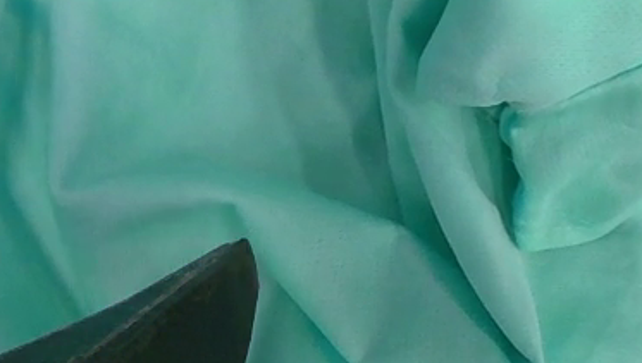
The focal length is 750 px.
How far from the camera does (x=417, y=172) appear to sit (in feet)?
0.655

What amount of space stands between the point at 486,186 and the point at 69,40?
109 millimetres

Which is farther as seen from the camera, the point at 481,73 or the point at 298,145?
the point at 298,145

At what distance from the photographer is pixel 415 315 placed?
19.3cm

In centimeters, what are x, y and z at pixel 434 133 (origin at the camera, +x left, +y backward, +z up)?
(-2.9, -18.5, 1.2)

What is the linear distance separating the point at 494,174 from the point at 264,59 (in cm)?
6.9

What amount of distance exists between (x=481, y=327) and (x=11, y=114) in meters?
0.127

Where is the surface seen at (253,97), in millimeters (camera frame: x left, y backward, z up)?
(17, -205, 22)

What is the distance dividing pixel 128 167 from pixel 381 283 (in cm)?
6.9

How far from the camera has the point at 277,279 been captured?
0.196m

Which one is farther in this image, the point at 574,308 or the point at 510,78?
the point at 574,308

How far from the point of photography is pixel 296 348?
19.8cm

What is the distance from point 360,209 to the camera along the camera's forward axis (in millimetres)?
206

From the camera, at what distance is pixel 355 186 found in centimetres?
20.7

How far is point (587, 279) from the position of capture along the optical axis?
0.667 ft

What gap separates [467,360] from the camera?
0.191 metres

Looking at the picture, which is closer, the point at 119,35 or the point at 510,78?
the point at 510,78

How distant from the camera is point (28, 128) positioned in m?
0.199

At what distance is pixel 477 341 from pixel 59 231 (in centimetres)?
10.6

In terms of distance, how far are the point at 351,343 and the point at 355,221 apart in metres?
0.031

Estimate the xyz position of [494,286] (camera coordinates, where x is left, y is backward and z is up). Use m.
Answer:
(-0.045, -0.188, -0.027)
